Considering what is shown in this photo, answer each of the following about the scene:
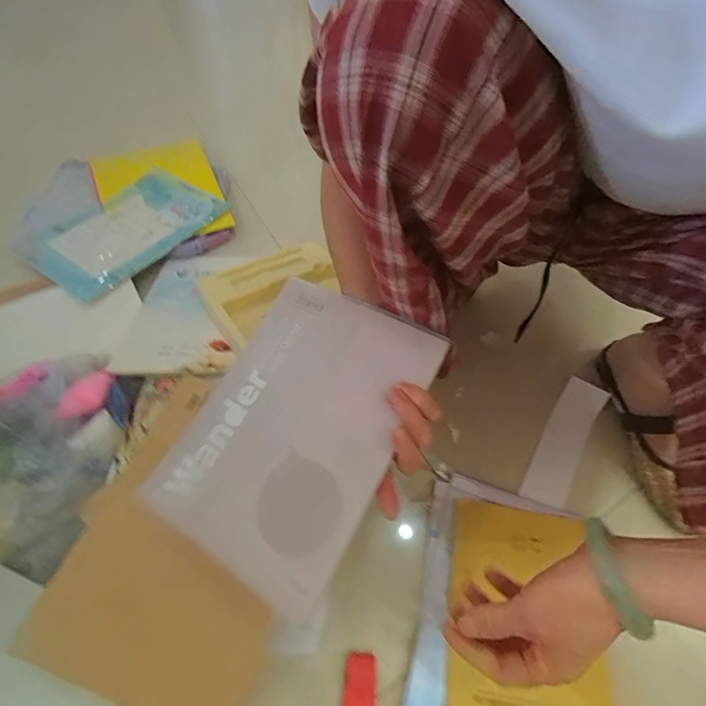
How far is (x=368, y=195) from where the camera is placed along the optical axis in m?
0.21

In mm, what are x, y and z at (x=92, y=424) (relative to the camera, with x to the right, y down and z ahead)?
(-282, 77, 412)

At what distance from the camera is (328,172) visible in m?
0.40

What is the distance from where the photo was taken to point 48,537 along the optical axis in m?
0.36

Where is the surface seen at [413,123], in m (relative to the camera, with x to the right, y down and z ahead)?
(0.028, -0.107, 0.177)

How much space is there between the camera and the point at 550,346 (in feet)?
1.89

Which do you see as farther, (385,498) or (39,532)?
(39,532)

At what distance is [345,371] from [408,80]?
0.24 metres

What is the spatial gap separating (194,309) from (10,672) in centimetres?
43.7

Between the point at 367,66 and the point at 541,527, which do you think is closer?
the point at 367,66

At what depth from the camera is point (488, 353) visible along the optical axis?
56.5cm

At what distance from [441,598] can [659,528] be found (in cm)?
26.5

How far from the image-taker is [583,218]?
1.275 feet

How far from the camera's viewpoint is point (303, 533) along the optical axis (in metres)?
0.32

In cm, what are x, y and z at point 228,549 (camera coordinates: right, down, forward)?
(-10.4, 16.4, 31.7)

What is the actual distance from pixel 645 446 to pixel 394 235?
42.5 centimetres

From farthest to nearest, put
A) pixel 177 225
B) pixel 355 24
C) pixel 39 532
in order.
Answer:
pixel 177 225, pixel 39 532, pixel 355 24

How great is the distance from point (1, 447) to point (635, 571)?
0.51m

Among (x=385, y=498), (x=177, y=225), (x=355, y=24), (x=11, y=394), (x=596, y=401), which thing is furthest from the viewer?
(x=177, y=225)

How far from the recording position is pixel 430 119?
17.7 centimetres

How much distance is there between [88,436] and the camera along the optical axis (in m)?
0.41

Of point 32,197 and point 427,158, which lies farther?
point 32,197

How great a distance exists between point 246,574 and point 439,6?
37.7 cm
